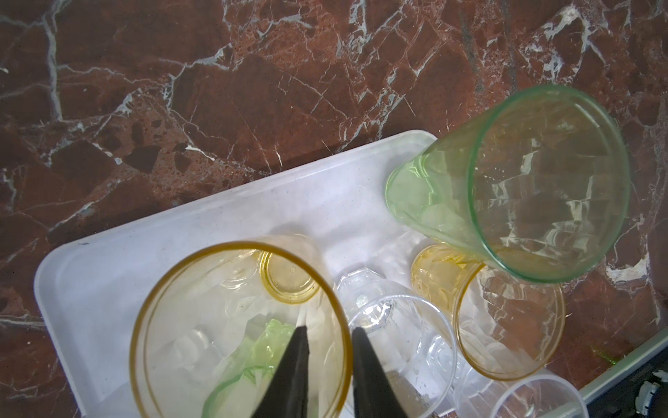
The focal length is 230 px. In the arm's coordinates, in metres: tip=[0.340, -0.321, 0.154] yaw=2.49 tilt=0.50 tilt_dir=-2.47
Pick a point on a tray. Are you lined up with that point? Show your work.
Tray: pixel (323, 201)
Where the gripper would land: (332, 340)
Error right in the picture ≈ 0.009 m (as if seen from straight overhead; perspective puts the point's pixel left of the landing spot)
Error up in the picture ≈ 0.059 m
Picture right, in the arm's axes = (cos(yaw), sin(yaw)) = (cos(2.49), sin(2.49)) = (-0.795, 0.606)
Picture up, in the arm's axes = (-sin(yaw), cos(yaw)) = (-0.606, -0.795)
Move = error right * picture right + error up * picture up = 0.009 * (-0.795, 0.606) + 0.059 * (-0.606, -0.795) = (-0.043, -0.041) m
New position = tip + move = (0.340, -0.321) + (-0.043, -0.041) = (0.297, -0.362) m
Length of the move = sqrt((-0.043)^2 + (-0.041)^2) = 0.059 m
Lined up (within 0.02 m)? 0.059 >= 0.02, so no
